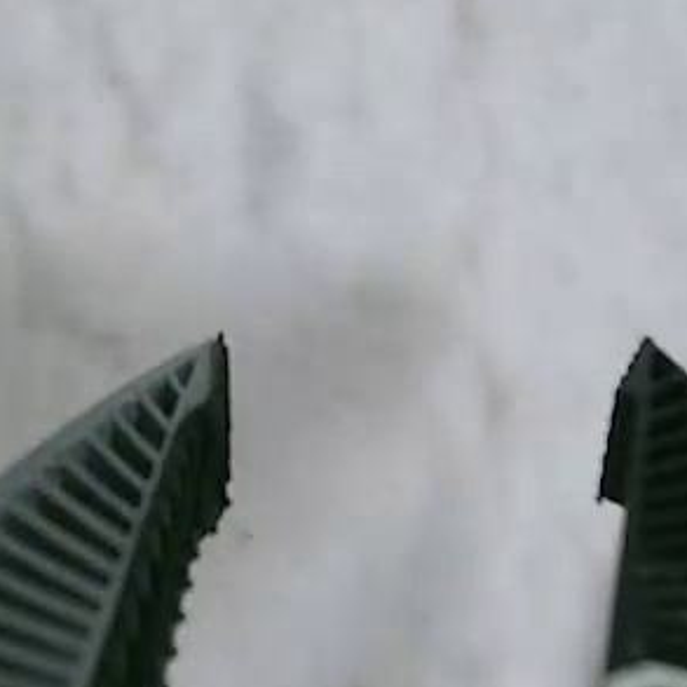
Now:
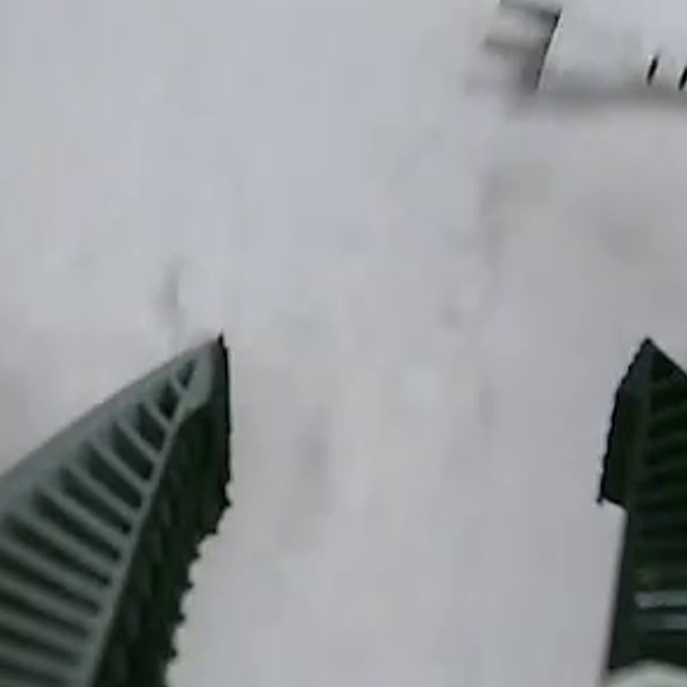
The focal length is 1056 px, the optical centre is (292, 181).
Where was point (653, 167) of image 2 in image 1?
out of view
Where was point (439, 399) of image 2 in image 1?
[406, 32]
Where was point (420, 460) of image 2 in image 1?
[391, 113]
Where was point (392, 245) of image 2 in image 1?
out of view
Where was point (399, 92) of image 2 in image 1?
out of view
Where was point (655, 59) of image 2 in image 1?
out of view
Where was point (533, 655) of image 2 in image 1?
[552, 321]
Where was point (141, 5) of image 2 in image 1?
out of view
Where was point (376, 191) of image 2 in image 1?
out of view
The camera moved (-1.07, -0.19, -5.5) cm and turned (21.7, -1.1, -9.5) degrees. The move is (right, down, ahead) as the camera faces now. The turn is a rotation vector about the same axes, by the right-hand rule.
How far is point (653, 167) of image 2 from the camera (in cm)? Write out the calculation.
In image 1: out of view, so can't triangulate
Depth ≈ 23.8 cm
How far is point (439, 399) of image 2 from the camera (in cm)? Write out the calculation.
In image 1: (406, 32)
Lens distortion: small
Without the rotation = (406, 32) rotated by (-21.7, 1.1, 9.5) degrees = (419, 460)
Disparity in y = 460 - 399 = 61 px
Pixels from centre = 460 - 181 = 279 px
Depth = (focal length * move down - pixels from centre * move ahead) / disparity = (1056 * (-0.19) - 279 * (-5.5)) / 61 = (-200.64 - (-1534.5)) / 61 = 1333.86 / 61 = 21.9 cm
